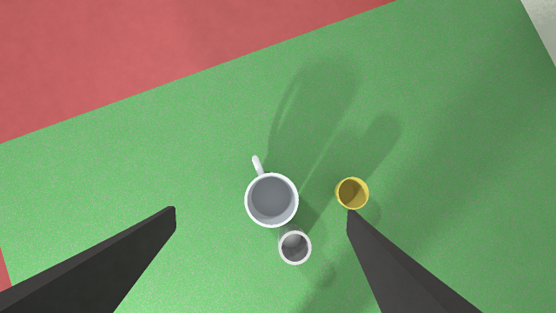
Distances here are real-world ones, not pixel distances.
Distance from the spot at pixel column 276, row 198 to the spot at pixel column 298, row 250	8.9 centimetres
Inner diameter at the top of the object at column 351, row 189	4.6 centimetres
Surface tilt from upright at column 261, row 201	90°
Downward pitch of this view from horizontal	84°
